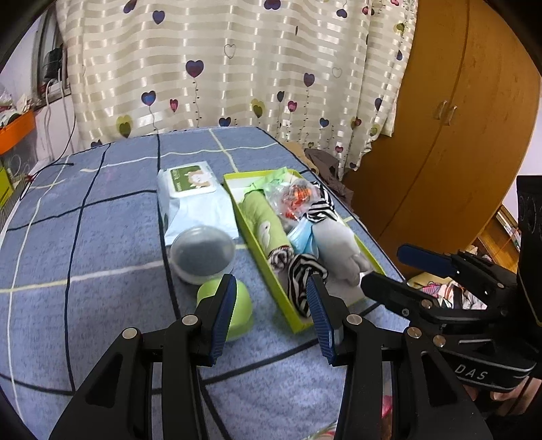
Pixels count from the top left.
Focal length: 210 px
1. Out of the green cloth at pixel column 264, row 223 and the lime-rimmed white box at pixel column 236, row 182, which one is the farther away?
The lime-rimmed white box, by depth.
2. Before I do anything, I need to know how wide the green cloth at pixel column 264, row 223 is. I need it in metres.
The green cloth at pixel column 264, row 223: about 0.040m.
